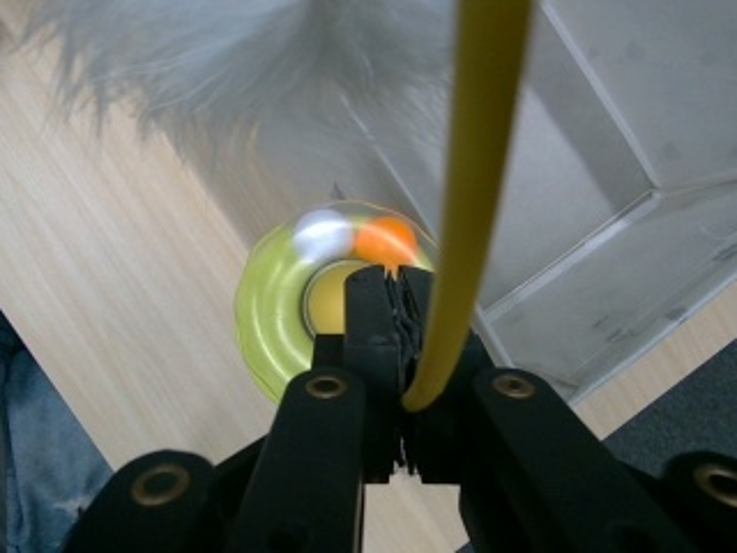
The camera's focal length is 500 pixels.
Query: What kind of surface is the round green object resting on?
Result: A light wood-grain surface
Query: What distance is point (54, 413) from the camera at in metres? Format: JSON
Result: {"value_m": 0.427}
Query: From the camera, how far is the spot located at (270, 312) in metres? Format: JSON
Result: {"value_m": 0.167}
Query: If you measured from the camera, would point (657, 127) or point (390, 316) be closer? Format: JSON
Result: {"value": "point (390, 316)"}
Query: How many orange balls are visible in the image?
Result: One
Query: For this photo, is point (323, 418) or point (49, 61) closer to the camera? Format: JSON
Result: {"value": "point (323, 418)"}
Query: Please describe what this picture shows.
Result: A black gripper holds a yellow strip above a round green object containing a white ball and an orange ball, with a grey tray and a fluffy white item nearby.
